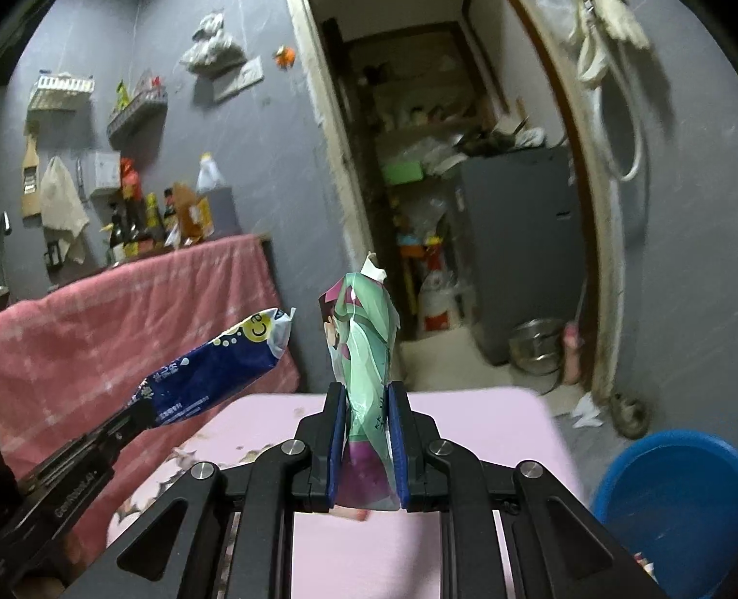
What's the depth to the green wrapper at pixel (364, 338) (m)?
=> 0.117 m.
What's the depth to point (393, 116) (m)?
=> 1.751 m.
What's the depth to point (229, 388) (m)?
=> 0.185 m.
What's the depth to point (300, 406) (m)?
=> 0.381 m.
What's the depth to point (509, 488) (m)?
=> 0.059 m.
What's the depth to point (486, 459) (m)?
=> 0.227 m.
